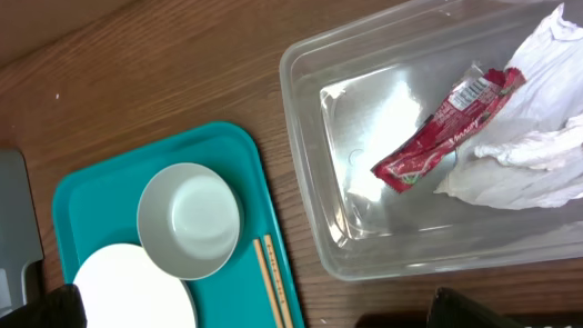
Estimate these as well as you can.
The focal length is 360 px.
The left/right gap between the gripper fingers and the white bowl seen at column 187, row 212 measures 3 inches left.
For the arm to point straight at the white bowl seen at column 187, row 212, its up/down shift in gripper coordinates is 6 inches down.
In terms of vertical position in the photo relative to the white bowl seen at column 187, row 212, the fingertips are further down.
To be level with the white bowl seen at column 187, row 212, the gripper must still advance 11 inches.
